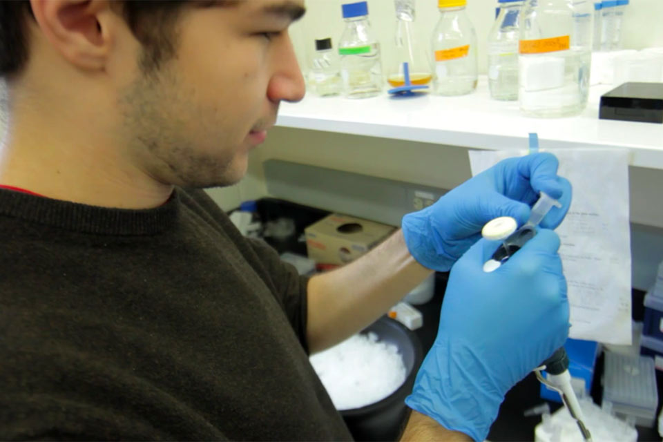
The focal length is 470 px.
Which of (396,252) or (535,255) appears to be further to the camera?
(396,252)

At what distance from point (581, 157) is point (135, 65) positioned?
2.20ft

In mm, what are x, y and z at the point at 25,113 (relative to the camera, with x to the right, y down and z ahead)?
(-361, -127, 550)

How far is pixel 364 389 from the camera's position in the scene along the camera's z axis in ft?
3.92

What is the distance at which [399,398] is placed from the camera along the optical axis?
39.7 inches

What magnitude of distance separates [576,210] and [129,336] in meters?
0.74

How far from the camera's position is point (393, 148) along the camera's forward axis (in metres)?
1.42

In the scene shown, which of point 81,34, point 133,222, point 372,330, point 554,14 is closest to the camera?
point 81,34

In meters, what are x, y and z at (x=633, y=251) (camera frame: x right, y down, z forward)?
(0.66, 0.07, 1.03)

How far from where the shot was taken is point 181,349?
603 mm

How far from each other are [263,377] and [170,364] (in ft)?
0.49

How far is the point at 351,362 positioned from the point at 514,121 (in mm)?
796

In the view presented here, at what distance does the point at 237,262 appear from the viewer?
774 millimetres

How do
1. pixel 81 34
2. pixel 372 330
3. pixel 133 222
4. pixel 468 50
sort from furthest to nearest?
1. pixel 372 330
2. pixel 468 50
3. pixel 133 222
4. pixel 81 34

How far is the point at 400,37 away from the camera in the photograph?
1240 millimetres

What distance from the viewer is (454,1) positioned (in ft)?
3.02

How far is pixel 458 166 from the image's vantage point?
4.15 ft

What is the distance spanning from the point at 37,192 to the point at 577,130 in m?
0.76

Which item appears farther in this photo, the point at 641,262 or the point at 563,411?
the point at 641,262

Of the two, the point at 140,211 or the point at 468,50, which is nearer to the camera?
the point at 140,211

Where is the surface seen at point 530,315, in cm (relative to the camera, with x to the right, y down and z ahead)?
(26, 12, 61)

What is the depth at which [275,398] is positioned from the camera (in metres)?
0.68

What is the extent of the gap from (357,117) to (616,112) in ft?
1.55
